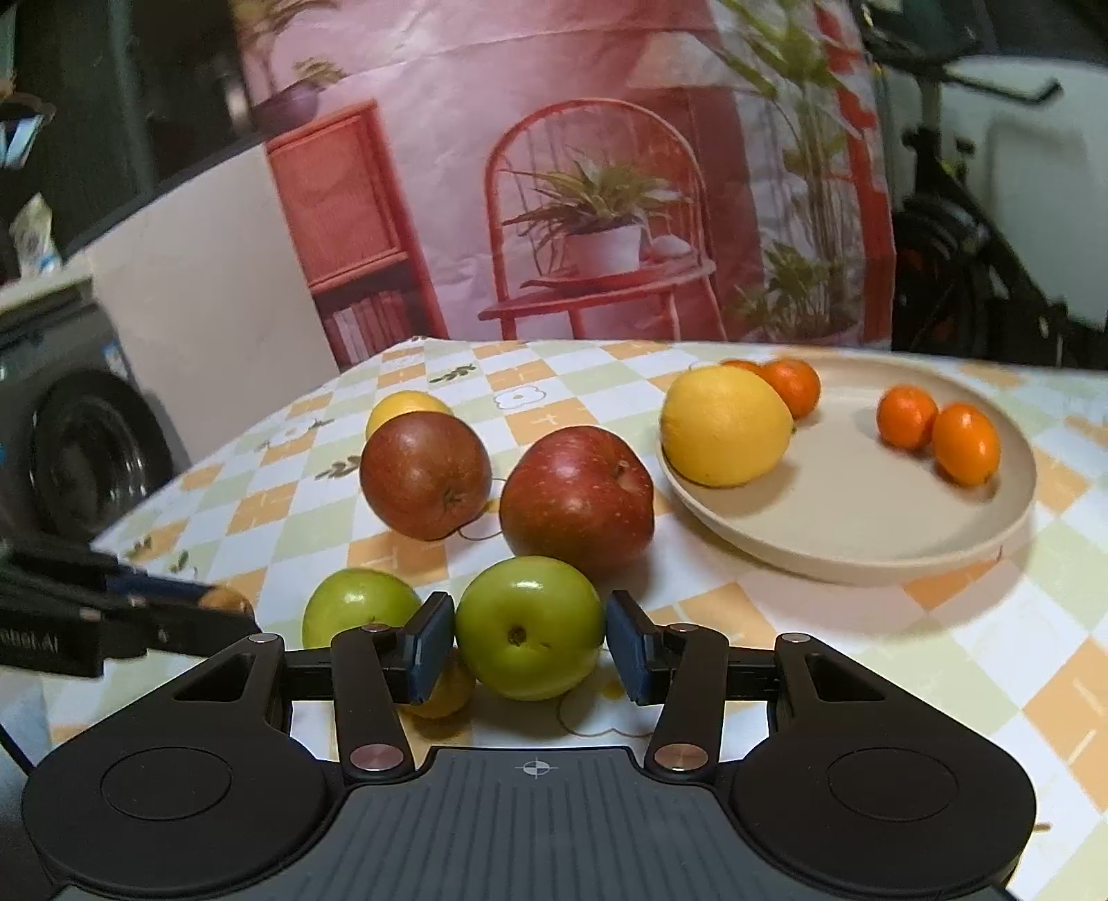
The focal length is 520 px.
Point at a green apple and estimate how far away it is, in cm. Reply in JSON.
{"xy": [528, 624], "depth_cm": 13.4}
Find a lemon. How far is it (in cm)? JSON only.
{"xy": [725, 423], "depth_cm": 20.9}
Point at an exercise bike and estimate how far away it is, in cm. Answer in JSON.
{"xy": [948, 311], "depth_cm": 87.1}
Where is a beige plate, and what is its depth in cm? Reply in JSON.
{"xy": [852, 511], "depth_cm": 19.8}
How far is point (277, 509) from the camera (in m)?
0.342
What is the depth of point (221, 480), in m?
0.420
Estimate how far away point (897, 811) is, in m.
0.037
